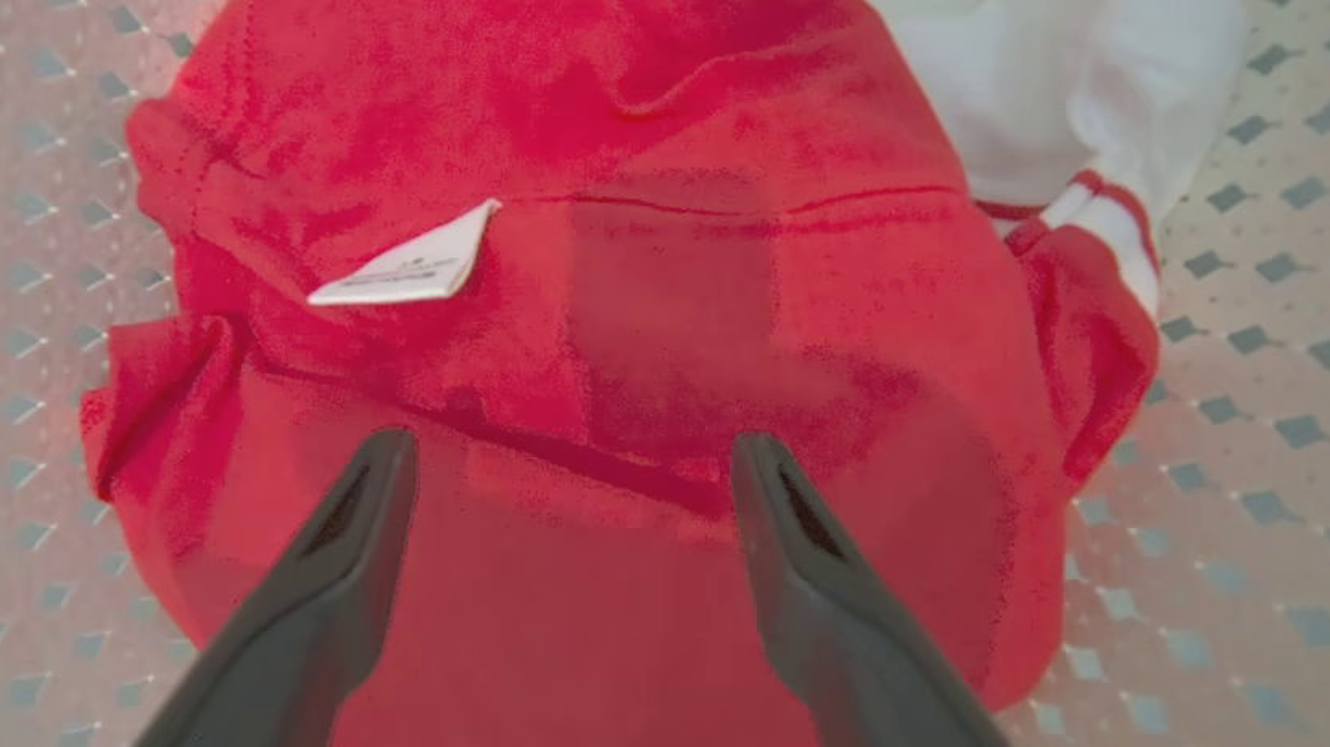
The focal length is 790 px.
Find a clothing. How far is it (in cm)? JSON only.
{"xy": [617, 343], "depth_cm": 15.3}
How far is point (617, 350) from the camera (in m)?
0.15
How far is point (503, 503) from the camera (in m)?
0.16
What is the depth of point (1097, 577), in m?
0.15
